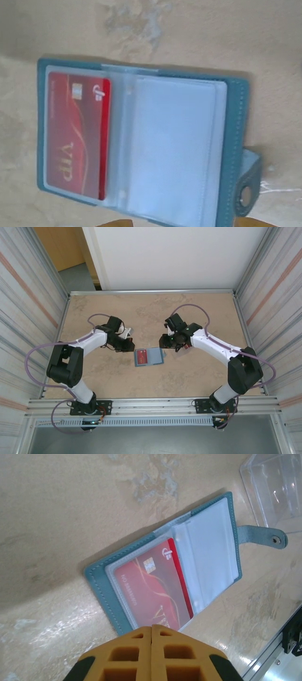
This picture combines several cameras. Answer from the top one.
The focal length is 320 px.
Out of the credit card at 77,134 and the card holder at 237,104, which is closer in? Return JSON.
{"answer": "card holder"}

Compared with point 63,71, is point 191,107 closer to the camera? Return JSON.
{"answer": true}

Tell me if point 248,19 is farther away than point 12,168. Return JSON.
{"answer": false}

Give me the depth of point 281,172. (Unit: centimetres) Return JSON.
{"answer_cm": 17.8}

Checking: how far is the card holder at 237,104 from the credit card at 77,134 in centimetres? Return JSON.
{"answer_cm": 11.5}

